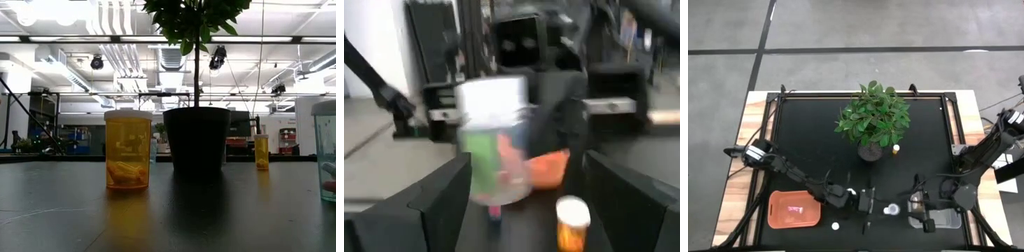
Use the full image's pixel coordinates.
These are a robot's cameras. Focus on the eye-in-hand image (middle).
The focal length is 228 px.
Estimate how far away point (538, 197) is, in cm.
44.6
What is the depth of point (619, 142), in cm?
63.7
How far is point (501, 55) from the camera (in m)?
0.197
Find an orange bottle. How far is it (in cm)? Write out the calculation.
Location: (572, 220)
Opposite edges: (556, 223), (589, 223)
Size in pixels = 589 - 556 = 33 px
True size ≈ 4.4 cm
Distance = focal length · true size / size in pixels = 228 · 4.4 / 33 = 30.4 cm
